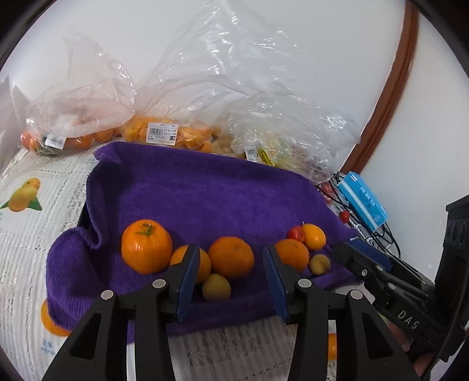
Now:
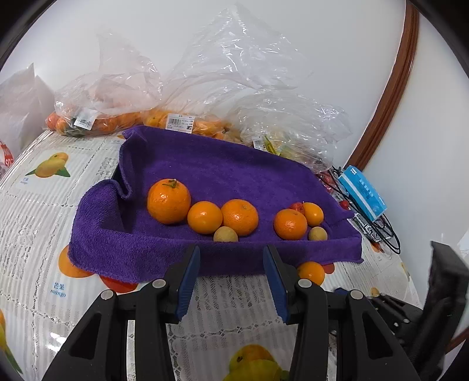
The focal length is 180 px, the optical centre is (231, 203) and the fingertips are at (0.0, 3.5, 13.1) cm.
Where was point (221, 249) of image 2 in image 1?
[212, 308]
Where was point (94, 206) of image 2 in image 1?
[61, 266]
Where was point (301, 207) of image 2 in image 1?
[301, 232]
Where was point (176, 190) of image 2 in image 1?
[151, 238]
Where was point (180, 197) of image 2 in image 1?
[157, 245]
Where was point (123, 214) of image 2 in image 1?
[97, 265]
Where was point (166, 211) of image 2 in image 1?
[144, 263]
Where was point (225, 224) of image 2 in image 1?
[215, 270]
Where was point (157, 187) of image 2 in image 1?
[130, 234]
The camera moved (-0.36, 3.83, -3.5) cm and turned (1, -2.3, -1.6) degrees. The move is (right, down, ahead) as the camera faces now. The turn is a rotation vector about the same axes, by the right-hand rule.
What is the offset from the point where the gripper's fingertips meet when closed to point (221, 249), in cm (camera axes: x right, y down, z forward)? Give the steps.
In image 1: (212, 308)
Lens distortion: too large to triangulate
Estimated depth ≈ 13.8 cm
Right of the camera = (x - centre x) * depth / focal length = (221 - 231) * 13.8 / 180 = -0.8 cm
Down from the camera = (y - centre y) * depth / focal length = (249 - 203) * 13.8 / 180 = 3.5 cm
Offset = (right, down, depth) - fingertips = (-0.8, 3.5, 13.8) - (0.0, 3.5, 13.1) = (-0.8, 0.0, 0.7) cm
Between the fingers? maybe
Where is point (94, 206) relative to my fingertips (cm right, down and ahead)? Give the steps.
In image 1: (61, 266)
Lens distortion: too large to triangulate
Estimated depth ≈ 11.3 cm
Right of the camera ≈ -10.9 cm
Down from the camera ≈ 0.2 cm
Offset = (right, down, depth) - fingertips = (-10.9, 0.2, 11.3) - (0.0, 3.5, 13.1) = (-10.9, -3.3, -1.8) cm
Between the fingers? no
